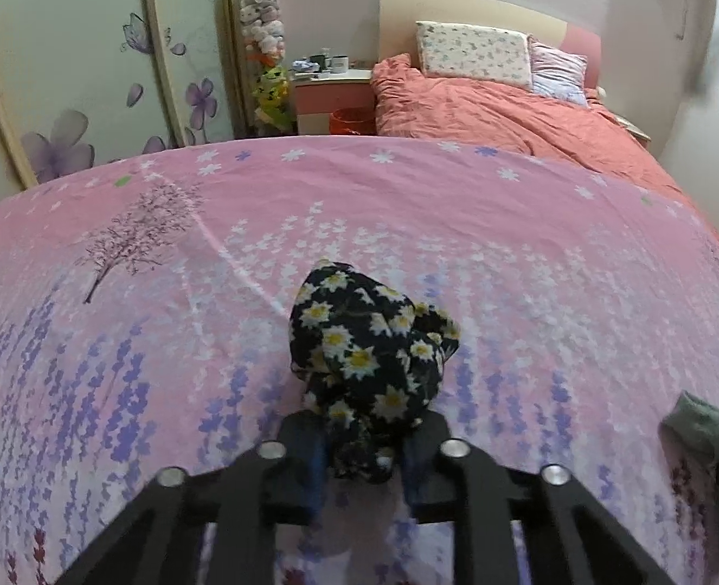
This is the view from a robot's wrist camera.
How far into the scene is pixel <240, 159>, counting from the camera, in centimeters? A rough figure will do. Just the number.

27

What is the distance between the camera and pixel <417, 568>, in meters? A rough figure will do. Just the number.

0.08

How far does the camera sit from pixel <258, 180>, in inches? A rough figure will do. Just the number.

9

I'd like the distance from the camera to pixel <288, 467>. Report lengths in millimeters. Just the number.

73

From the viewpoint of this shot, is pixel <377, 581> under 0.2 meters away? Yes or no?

Yes

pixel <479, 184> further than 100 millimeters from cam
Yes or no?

Yes

